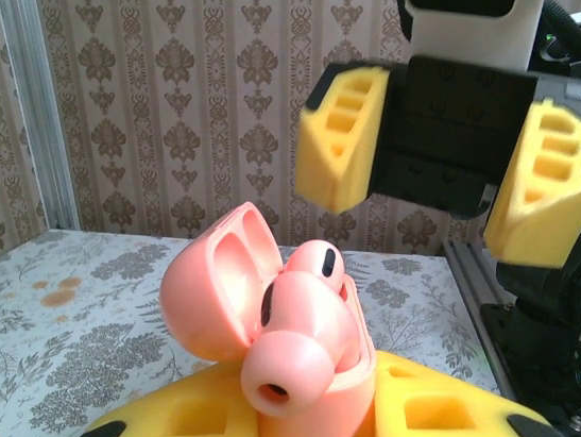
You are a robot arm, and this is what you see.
**Question:** The spot at (4, 354): less than 0.7 m from camera? Yes or no?
**Answer:** yes

**Question:** I want to know how far the spot at (363, 396) is from the camera. Use metres.
**Answer:** ~0.065 m

**Question:** depth from camera for the spot at (393, 168)
Use metres.
**Answer:** ~0.199 m

**Question:** quick q: the spot at (3, 289) under 1 m from the cam? Yes or no?
**Answer:** yes

**Question:** What's the distance to the spot at (109, 194) from the camera position, in metres?
**Answer:** ~0.810 m

**Question:** Is the spot at (235, 18) farther from the camera than the spot at (73, 108), or is it the other way around?
**Answer:** the spot at (73, 108)

